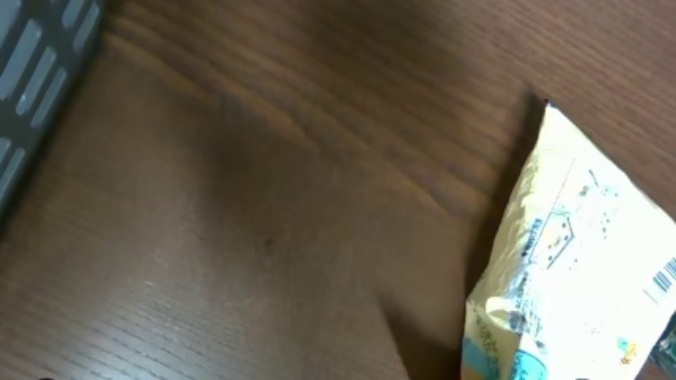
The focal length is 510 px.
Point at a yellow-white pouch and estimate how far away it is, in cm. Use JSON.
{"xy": [596, 261], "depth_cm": 24.8}
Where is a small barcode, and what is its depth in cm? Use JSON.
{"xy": [667, 277], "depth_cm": 26.3}
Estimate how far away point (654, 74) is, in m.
0.315
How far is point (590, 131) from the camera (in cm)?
30.5
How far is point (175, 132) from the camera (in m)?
0.262
